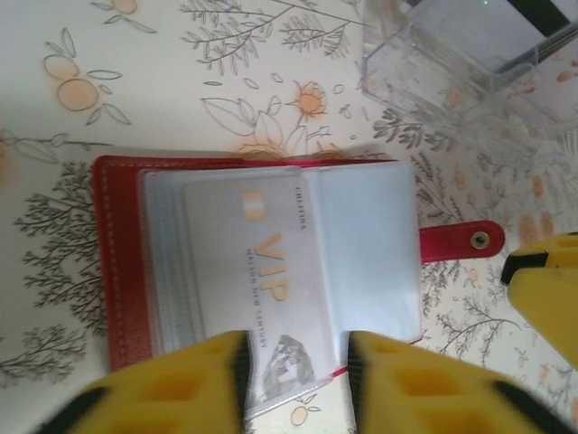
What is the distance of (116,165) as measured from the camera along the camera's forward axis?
117mm

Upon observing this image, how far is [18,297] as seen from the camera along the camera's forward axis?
0.106 meters

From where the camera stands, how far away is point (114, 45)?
130 mm

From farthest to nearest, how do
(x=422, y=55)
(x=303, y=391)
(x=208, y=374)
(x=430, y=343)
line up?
(x=422, y=55), (x=430, y=343), (x=303, y=391), (x=208, y=374)

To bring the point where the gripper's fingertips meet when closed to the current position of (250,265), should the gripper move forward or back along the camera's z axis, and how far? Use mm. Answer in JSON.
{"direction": "forward", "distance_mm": 46}

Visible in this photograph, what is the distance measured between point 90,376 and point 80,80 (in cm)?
10.1

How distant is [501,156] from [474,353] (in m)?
0.160

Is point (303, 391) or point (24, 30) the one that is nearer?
point (24, 30)

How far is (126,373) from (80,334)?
59 millimetres

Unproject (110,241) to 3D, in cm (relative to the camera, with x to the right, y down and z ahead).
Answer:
(-5.9, 0.8, 11.4)

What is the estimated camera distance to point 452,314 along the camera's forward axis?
227 millimetres

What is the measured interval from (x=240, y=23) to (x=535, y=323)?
0.587ft

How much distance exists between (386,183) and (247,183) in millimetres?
73

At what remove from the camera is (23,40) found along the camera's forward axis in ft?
0.376

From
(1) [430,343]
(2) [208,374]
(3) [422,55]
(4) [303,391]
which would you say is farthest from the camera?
(3) [422,55]

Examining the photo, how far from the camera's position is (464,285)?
238 millimetres

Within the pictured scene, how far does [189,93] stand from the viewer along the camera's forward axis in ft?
0.474

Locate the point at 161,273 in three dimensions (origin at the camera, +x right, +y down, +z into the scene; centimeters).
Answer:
(-4.5, 1.9, 12.2)

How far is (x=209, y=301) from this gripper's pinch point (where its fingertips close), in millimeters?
48

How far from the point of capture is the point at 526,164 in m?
0.315

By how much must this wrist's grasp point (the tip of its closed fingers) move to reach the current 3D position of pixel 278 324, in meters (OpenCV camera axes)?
(-0.007, 0.009, 0.050)

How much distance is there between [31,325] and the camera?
10.7cm

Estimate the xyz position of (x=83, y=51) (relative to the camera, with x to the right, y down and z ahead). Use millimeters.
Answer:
(-74, -59, 124)

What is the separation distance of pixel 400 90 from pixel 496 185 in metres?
0.123

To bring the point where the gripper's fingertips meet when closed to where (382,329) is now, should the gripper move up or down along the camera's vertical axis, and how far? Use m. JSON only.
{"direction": "down", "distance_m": 0.020}

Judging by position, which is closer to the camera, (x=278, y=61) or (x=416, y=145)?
(x=278, y=61)

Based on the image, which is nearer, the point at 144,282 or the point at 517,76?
the point at 144,282
